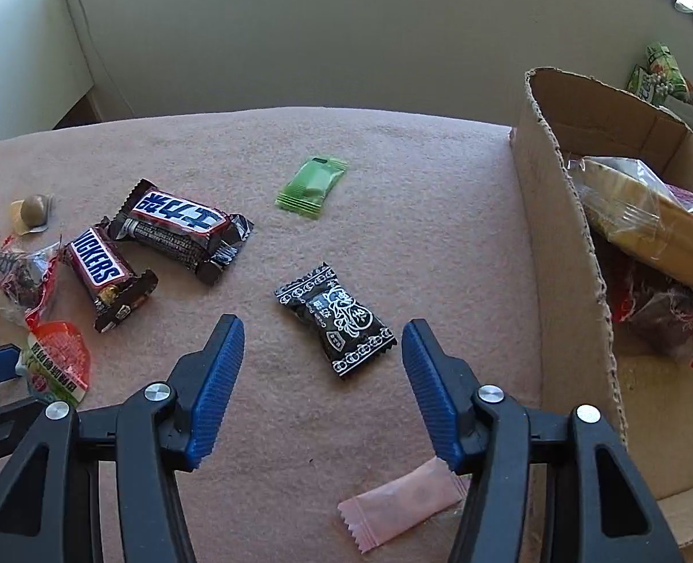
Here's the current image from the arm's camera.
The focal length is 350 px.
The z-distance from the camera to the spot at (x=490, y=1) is 16 in.
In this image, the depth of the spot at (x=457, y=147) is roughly 9 in.
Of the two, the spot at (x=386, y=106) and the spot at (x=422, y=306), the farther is the spot at (x=386, y=106).
